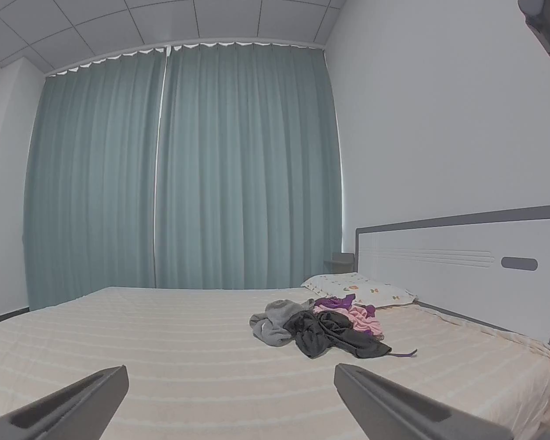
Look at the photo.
Q1. Find the distance between the spot at pixel <149, 143> and the camera. Measure in metres.
A1. 1.90 m

Q2. Find the distance between the spot at pixel <327, 270> and the camera. Measure in metres.
A2. 2.11 m

Q3. Find the distance between the spot at pixel <31, 271> and the camera. Measure in metres.
A3. 1.51 m

Q4. Find the distance between the spot at pixel <325, 133> and the camera. Measure in metres.
A4. 2.23 m

